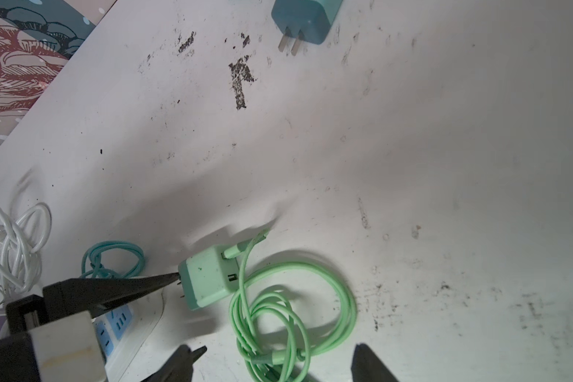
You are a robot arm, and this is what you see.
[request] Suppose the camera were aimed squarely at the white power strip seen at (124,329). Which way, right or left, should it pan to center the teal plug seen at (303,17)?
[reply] right
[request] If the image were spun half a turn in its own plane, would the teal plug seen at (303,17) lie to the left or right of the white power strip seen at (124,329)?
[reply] left
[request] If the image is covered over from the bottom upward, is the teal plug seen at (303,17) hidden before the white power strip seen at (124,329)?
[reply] no
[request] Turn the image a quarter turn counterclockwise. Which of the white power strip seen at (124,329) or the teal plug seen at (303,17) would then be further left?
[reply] the teal plug
